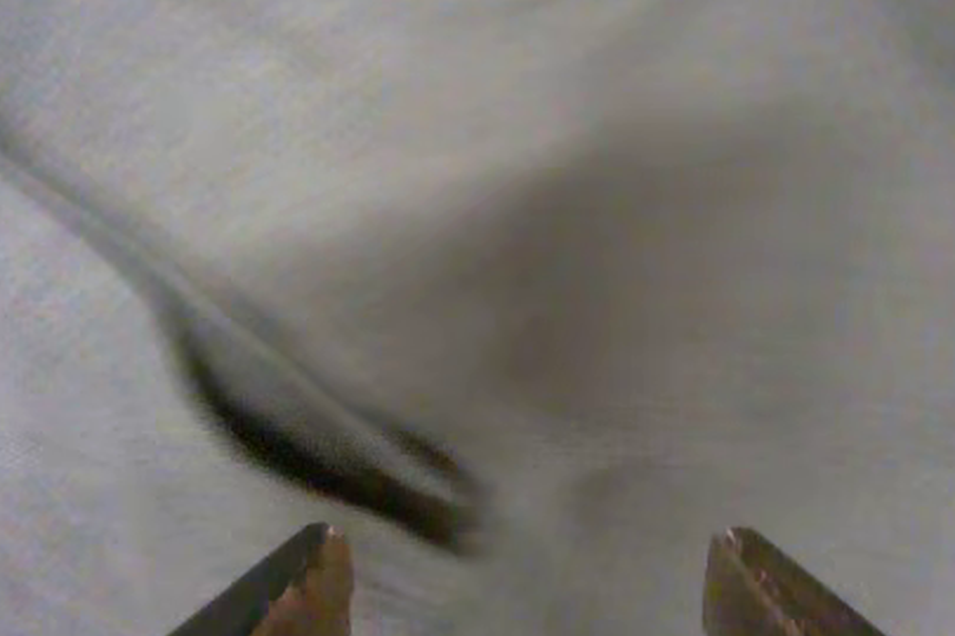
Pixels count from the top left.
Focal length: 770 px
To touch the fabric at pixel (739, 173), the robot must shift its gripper 41 millimeters right, 30 millimeters up and 71 millimeters forward.
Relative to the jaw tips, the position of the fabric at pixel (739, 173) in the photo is higher.
